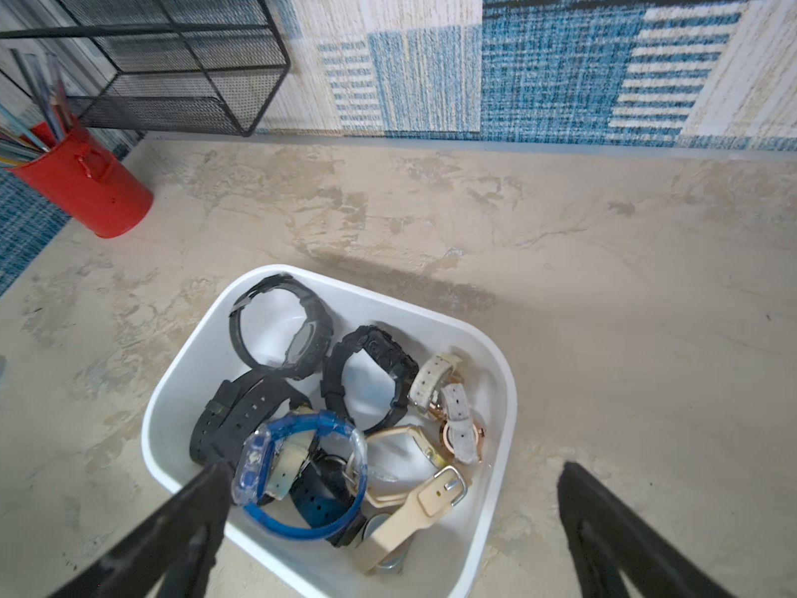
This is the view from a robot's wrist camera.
Input: After a 8.9 cm push forward along its pointing axis, is the end effector still shy of the white tub near (312, 565)? (Y/N)
Output: N
Input: Would the gripper still be short of the blue watch near (248, 482) after advancing 3 cm in the direction it points? (Y/N)
Output: Y
Input: What 3D move, in the hand's own frame, puts the fingertips on the tan watch near (435, 497)?
Output: Right 2.4 cm / down 10.8 cm / forward 7.2 cm
Input: Sideways and up-down adjustment to point the claw at the white tub near (312, 565)?
Output: Left 4.8 cm / down 12.7 cm
Input: does the gripper need to shift left to line up with the blue watch near (248, 482)
(Y/N)
Output: Y
